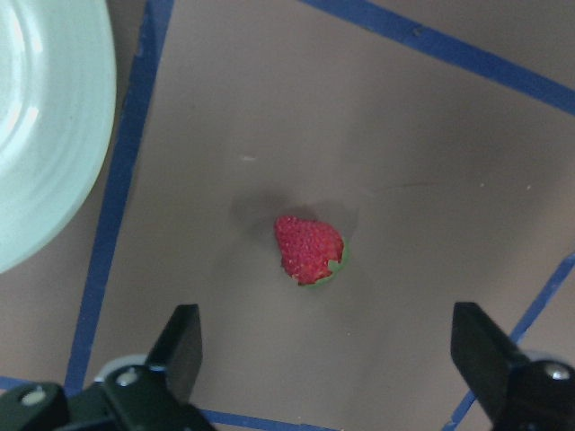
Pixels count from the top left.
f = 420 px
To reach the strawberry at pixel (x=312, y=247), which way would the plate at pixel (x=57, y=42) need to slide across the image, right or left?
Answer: right
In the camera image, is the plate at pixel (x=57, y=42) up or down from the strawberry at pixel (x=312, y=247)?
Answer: up
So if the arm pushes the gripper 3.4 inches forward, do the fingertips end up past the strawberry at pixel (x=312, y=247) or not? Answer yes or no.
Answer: yes
